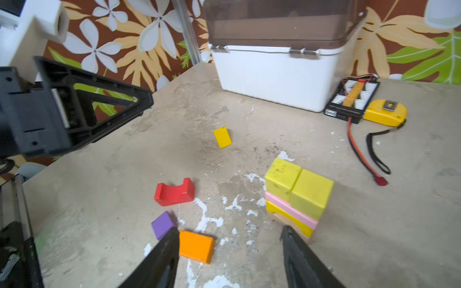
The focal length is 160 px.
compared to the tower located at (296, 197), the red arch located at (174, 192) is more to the left in this shot.
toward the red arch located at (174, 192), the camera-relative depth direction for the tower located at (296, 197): farther
